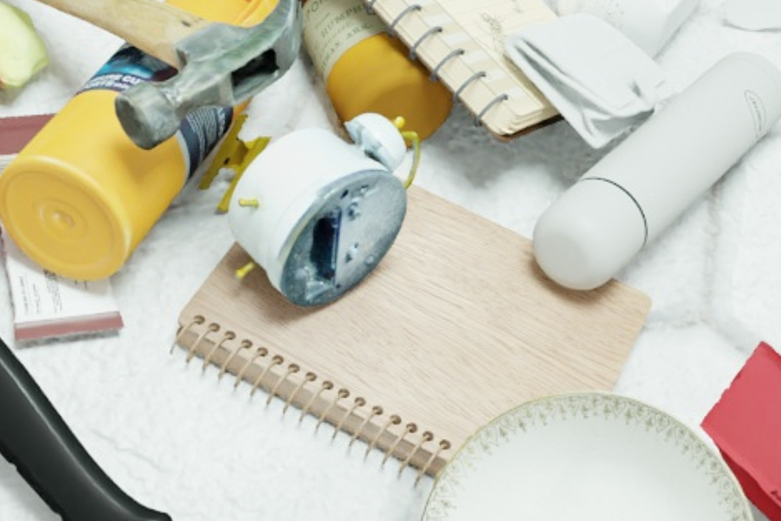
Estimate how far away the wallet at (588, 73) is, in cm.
88.4
